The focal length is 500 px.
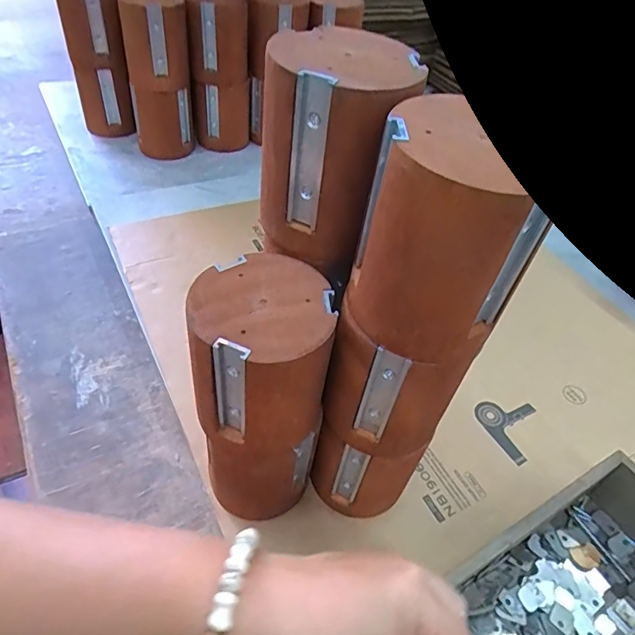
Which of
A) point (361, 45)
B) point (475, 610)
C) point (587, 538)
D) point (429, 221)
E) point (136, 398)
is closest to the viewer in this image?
point (429, 221)

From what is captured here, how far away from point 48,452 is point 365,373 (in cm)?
29.1

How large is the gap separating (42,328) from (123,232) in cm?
15.3

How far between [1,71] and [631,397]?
1183 millimetres

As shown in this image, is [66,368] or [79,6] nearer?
[66,368]

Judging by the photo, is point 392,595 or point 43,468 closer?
point 392,595

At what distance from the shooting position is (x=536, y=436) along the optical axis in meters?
0.46

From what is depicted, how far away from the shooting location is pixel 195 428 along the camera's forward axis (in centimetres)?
42.4

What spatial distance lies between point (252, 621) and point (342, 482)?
179 millimetres

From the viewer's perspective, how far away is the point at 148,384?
18.37 inches

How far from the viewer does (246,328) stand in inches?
9.72

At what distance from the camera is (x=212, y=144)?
0.78 meters

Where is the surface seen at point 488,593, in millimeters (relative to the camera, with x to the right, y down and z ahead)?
(115, 185, 333)

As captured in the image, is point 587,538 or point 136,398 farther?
point 136,398

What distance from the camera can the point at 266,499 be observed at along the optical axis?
1.121 feet

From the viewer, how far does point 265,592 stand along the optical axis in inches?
7.82

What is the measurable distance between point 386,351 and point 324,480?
6.24 inches

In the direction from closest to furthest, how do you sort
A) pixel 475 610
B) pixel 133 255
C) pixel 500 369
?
pixel 475 610
pixel 500 369
pixel 133 255

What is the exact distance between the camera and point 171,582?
0.20 metres

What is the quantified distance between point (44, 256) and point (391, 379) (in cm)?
48.0

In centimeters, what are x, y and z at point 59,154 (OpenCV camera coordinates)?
(-39.0, -24.6, 75.0)

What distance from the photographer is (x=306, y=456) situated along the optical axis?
35.0 centimetres

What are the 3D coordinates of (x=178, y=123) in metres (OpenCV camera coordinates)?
(-0.202, -0.280, 0.719)
